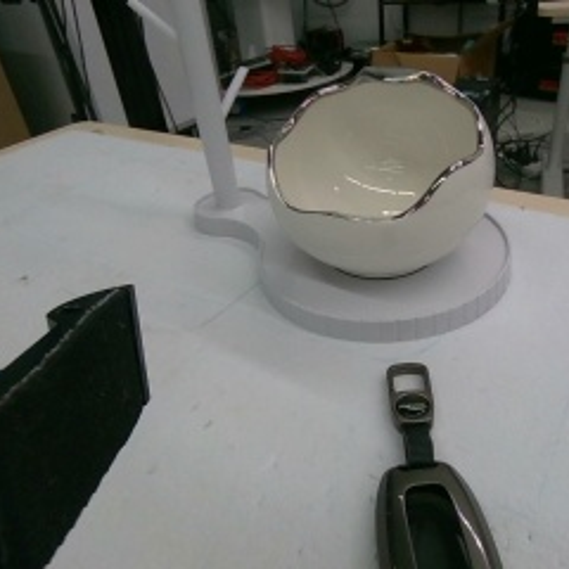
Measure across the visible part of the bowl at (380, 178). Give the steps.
True size ≈ 12.9 cm
Edges: (379, 69), (379, 276)
Size in pixels = 276 - 69 = 207 px
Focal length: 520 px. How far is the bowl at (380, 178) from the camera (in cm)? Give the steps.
Depth = focal length * true size / size in pixels = 520 * 12.9 / 207 = 32.4 cm
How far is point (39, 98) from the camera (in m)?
1.990
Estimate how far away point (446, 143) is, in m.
0.320
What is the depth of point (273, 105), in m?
2.812
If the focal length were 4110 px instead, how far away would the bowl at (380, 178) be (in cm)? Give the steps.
Depth = focal length * true size / size in pixels = 4110 * 12.9 / 207 = 256.1 cm
